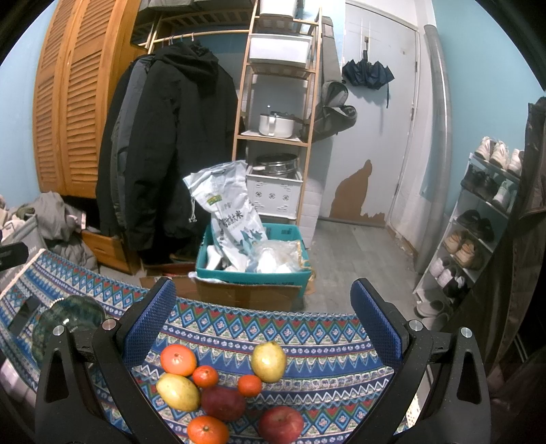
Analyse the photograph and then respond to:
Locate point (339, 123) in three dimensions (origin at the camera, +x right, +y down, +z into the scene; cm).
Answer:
(30.5, -39.4, 75.4)

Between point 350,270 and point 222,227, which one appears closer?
point 222,227

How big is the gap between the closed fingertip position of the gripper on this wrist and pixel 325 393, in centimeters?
35.0

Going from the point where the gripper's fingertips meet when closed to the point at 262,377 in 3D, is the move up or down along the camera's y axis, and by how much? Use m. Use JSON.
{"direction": "down", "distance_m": 0.237}

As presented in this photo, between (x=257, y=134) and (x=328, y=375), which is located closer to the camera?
(x=328, y=375)

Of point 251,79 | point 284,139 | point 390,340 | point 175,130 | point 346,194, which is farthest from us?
point 346,194

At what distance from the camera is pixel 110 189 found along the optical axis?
625mm

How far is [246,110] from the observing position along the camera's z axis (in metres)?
0.976

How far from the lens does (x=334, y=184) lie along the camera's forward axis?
163.7 cm

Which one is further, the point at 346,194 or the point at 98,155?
the point at 346,194

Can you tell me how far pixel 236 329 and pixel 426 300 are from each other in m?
1.186

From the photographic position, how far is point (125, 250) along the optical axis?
864 millimetres

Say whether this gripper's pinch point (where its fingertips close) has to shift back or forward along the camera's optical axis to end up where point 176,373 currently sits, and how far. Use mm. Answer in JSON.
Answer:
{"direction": "forward", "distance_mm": 141}

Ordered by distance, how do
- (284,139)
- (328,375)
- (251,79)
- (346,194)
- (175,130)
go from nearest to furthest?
(328,375) → (175,130) → (284,139) → (251,79) → (346,194)

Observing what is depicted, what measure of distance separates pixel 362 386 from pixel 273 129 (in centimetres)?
86.2

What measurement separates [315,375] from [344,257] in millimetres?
1096

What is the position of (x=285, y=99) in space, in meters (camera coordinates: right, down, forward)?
(0.108, -0.621, 0.948)

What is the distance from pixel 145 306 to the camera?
77mm

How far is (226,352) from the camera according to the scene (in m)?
0.362

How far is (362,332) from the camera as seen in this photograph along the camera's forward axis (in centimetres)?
39.6

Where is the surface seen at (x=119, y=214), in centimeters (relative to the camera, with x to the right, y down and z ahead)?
(-54.0, -2.3, 65.8)

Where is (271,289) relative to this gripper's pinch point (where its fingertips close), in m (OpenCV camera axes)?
(0.021, 0.178, 0.505)

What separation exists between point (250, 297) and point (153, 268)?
52.0 cm

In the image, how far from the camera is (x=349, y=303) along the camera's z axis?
968 mm

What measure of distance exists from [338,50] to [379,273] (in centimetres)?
160.3

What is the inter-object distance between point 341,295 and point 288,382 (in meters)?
0.798

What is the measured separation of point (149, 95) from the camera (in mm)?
520
